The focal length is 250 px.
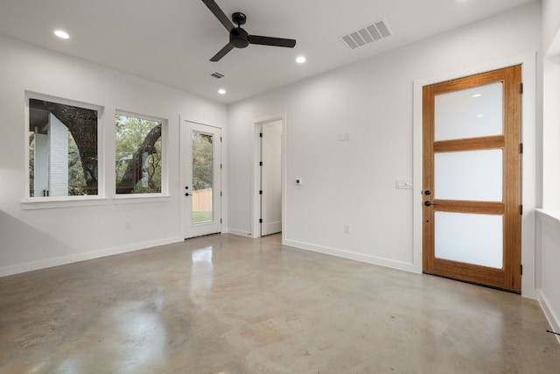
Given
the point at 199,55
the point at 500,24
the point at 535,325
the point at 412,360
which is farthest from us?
the point at 199,55

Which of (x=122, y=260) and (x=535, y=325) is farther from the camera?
(x=122, y=260)

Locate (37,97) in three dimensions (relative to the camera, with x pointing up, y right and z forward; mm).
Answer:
(1257, -3420, 3564)

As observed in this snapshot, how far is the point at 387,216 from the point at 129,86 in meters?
4.69

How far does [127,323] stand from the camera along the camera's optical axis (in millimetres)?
2121

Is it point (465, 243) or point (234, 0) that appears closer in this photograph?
point (234, 0)

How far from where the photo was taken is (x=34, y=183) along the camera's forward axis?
3.56 m

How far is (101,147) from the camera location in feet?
13.5

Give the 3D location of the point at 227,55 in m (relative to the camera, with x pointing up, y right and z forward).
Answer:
(1.89, -0.76, 3.64)

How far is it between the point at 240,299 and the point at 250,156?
11.2ft

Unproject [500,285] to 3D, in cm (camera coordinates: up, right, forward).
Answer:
(-107, 240, 276)

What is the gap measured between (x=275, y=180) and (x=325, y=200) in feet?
6.28

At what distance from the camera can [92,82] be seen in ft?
12.9

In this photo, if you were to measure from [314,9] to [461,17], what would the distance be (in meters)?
1.66

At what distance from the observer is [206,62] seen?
3902 mm

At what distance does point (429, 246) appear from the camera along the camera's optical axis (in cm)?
323

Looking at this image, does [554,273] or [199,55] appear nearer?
[554,273]

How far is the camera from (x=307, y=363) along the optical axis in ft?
5.41

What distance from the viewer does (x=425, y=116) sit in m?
3.23

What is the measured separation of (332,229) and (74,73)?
4.60 m

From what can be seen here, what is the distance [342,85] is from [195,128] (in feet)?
10.2

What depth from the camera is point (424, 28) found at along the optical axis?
3014 millimetres

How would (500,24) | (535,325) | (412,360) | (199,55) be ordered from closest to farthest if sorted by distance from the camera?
(412,360) → (535,325) → (500,24) → (199,55)
